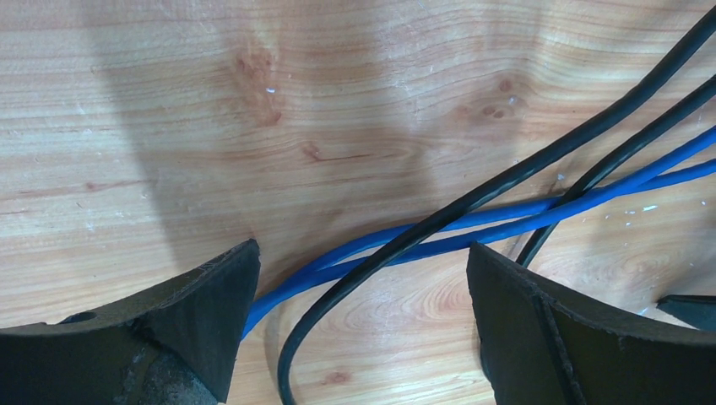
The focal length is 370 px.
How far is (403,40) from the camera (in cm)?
12.3

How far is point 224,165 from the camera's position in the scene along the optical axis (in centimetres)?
13.1

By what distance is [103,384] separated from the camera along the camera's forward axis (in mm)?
61

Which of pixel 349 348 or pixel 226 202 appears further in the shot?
pixel 349 348

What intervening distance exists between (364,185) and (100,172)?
3.67 inches

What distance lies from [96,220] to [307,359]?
12.1 centimetres

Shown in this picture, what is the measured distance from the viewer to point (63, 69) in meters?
0.105

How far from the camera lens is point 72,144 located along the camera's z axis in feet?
0.380

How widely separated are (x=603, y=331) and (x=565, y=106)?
0.114m

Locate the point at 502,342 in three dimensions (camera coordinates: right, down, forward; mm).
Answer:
(42, 41, 110)

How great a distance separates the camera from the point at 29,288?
138 mm

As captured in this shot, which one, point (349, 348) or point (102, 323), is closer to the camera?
point (102, 323)

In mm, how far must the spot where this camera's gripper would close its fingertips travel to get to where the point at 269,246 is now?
39

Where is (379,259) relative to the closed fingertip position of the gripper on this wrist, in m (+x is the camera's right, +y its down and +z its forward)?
(0.008, 0.005, 0.003)

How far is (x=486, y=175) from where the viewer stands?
0.160m

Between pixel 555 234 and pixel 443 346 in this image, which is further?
pixel 443 346

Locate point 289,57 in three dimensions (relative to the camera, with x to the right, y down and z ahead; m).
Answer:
(-0.024, -0.048, 0.117)

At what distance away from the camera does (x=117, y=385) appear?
64mm

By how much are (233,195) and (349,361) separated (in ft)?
0.399

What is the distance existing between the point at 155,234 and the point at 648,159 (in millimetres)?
225

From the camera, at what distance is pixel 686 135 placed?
175mm

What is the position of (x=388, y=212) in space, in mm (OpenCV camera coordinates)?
(10, 3, 158)

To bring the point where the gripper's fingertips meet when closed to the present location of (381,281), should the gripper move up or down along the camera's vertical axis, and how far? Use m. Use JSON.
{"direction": "down", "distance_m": 0.020}

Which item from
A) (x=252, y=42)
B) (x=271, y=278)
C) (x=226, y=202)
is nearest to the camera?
(x=252, y=42)

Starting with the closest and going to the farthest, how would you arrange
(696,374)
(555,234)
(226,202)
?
(696,374), (226,202), (555,234)

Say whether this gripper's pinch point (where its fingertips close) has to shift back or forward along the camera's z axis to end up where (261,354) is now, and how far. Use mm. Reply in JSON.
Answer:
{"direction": "forward", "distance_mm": 37}

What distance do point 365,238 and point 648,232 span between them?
17.0 cm
